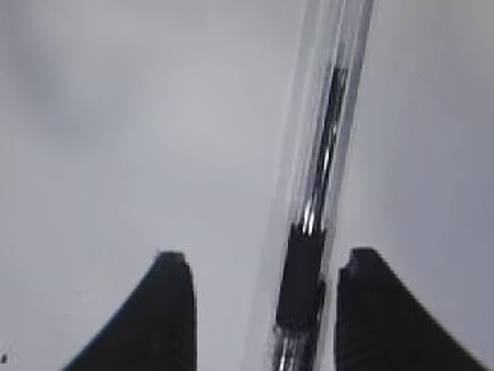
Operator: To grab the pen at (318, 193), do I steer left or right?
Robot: right
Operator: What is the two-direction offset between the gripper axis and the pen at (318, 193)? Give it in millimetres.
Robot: right: 18 and down: 34
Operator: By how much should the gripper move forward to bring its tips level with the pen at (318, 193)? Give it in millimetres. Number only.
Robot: 83
